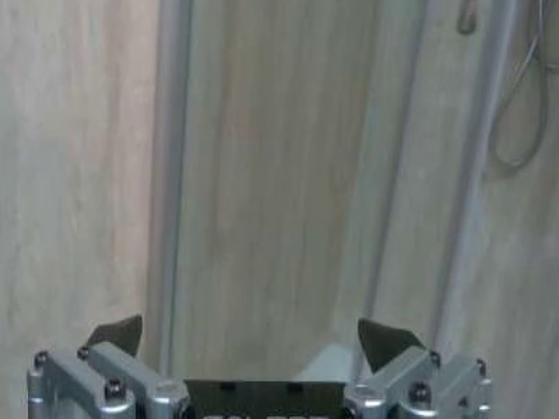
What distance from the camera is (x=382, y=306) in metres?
1.33

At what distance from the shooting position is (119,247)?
2.166 ft

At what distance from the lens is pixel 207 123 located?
0.75 m

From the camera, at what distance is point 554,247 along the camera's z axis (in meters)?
1.10

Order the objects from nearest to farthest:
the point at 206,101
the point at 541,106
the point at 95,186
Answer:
1. the point at 95,186
2. the point at 206,101
3. the point at 541,106

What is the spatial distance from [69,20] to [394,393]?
1.697 feet

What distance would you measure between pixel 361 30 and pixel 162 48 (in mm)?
661

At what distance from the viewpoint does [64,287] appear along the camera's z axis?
1.967 ft

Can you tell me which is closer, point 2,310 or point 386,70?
point 2,310

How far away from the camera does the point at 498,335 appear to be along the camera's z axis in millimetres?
1198

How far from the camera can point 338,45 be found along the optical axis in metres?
1.06

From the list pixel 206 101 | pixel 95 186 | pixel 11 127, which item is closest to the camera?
pixel 11 127

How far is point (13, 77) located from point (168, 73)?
213 millimetres

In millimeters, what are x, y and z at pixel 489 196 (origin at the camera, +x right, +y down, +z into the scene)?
(491, -26, 1133)

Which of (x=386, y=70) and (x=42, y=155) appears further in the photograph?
(x=386, y=70)

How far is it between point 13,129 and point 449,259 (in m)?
0.50

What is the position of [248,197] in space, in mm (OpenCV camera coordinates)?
(-61, -17, 844)

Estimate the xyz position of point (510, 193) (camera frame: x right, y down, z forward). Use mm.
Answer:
(537, -31, 1130)

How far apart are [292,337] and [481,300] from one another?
0.47 metres

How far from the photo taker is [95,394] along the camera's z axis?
12.2 centimetres

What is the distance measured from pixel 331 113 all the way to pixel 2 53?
776 millimetres

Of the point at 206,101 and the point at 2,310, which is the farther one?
the point at 206,101

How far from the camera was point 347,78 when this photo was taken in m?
1.15
